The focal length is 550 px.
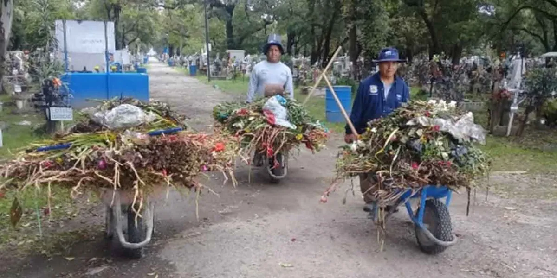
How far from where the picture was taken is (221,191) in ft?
22.4

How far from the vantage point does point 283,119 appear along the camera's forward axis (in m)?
6.56

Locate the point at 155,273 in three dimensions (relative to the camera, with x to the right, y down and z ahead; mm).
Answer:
(-954, 1040, 4238)

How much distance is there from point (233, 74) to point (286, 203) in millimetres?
26172

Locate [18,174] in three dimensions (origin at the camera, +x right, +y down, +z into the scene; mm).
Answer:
(-1838, 255, 3877)

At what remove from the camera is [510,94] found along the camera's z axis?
1169 centimetres

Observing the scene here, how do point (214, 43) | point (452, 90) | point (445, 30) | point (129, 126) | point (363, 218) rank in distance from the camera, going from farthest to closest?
point (214, 43), point (445, 30), point (452, 90), point (363, 218), point (129, 126)

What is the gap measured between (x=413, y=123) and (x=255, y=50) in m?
36.9

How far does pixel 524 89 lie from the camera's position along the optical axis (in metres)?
12.2

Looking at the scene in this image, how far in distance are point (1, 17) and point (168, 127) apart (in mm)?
7612

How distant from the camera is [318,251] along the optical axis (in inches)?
185

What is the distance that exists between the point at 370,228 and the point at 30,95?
13.2 meters

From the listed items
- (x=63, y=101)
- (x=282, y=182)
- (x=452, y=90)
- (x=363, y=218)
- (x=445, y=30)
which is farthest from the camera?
(x=445, y=30)

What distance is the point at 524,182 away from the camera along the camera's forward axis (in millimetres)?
7574

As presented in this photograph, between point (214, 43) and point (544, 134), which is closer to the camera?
point (544, 134)

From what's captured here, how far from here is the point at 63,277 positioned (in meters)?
4.18

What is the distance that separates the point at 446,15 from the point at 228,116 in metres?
18.9

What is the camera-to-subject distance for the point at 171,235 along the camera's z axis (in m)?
5.14

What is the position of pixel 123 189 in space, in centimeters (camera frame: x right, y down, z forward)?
(-114, 37, 404)

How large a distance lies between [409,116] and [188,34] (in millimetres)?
63770

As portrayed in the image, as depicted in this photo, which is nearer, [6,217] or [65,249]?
[65,249]

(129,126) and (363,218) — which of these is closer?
(129,126)

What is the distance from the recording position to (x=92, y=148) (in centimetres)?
395
